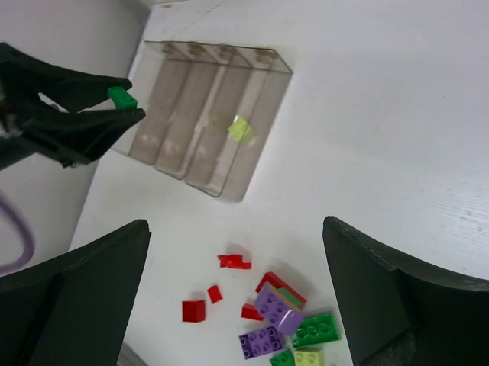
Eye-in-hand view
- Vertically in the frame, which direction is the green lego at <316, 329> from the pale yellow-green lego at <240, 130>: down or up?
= down
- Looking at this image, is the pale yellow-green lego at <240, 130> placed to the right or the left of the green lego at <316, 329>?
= left
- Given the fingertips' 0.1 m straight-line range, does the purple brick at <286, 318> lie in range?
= no
